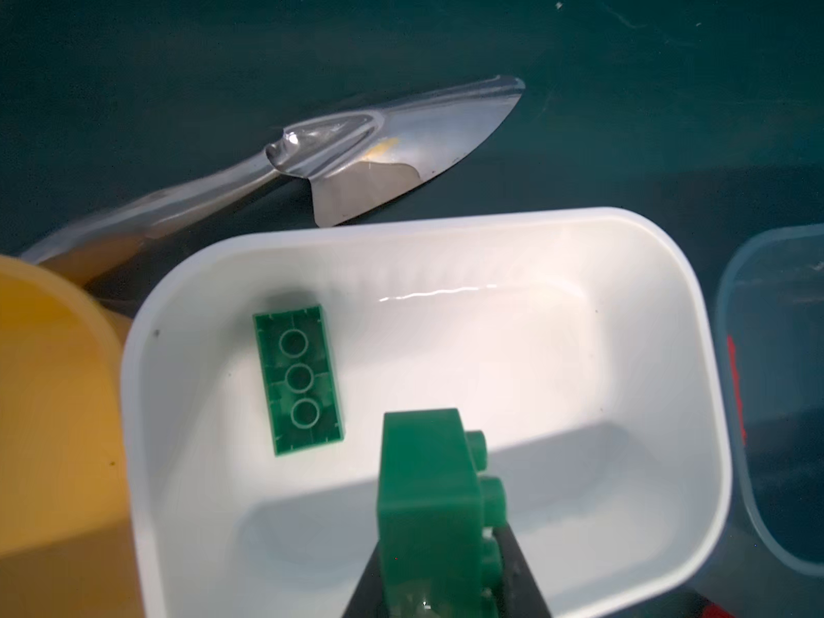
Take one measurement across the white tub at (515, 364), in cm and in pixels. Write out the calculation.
Real size: about 24.3 cm
Edge pixels: (125, 447), (722, 403)
Size in pixels = sqrt((722 - 125)^2 + (447 - 403)^2) = 599 px
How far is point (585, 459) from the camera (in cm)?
21.7
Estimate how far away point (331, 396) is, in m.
0.171
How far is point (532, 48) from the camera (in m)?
0.234
